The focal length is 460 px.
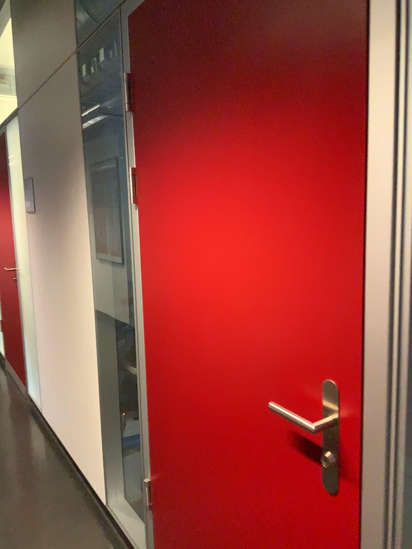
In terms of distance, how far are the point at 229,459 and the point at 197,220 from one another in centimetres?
64

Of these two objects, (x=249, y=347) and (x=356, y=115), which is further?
(x=249, y=347)

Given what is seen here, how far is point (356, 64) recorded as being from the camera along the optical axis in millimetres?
761

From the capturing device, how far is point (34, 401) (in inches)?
133

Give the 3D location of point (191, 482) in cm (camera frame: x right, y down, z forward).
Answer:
(-4, 66, 141)

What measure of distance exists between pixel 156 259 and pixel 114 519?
137 cm

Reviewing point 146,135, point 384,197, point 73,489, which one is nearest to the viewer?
point 384,197

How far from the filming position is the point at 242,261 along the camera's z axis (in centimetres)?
109

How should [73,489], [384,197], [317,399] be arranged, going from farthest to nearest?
[73,489]
[317,399]
[384,197]

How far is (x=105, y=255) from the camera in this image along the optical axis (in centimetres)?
206

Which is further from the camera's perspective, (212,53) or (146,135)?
(146,135)

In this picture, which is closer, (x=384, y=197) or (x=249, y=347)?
(x=384, y=197)

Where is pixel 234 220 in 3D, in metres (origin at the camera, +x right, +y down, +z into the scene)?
(0.07, -0.11, 1.10)

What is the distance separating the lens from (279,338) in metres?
1.01

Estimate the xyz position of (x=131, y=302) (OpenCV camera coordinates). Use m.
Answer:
(-0.34, 0.15, 2.06)

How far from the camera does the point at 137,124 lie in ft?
4.85

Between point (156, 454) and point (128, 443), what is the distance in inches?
10.0

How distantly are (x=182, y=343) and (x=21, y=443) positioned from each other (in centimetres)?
208

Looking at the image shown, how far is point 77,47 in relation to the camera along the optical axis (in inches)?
76.5

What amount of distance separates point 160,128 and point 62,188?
1.24 meters

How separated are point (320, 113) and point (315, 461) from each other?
27.3 inches

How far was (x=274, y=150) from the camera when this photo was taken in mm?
955

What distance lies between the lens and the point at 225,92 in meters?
1.08
